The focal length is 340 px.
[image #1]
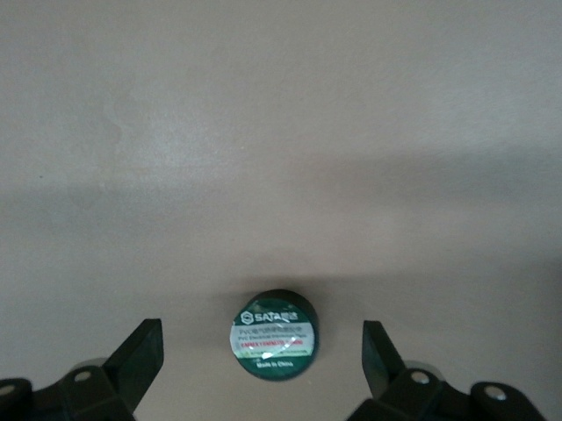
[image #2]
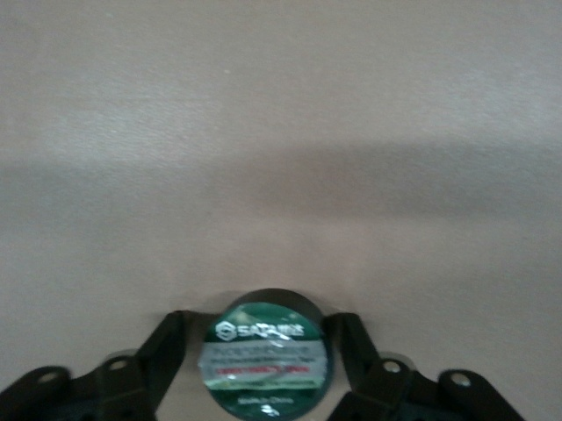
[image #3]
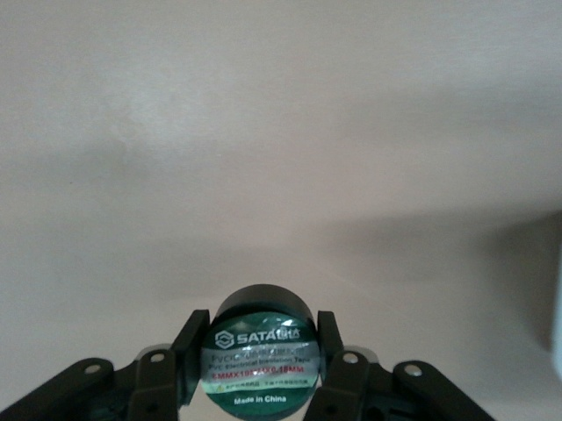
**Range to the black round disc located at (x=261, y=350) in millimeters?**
Close to 132 mm.

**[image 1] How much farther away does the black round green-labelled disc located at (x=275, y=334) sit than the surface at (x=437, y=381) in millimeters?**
Just about 95 mm.

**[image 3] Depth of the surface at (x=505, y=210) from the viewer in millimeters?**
Maybe 246 mm.

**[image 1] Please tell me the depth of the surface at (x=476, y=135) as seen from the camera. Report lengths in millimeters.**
It's about 188 mm away.

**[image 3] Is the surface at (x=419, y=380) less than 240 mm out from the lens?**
yes

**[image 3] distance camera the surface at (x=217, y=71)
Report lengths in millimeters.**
Maybe 242 mm.

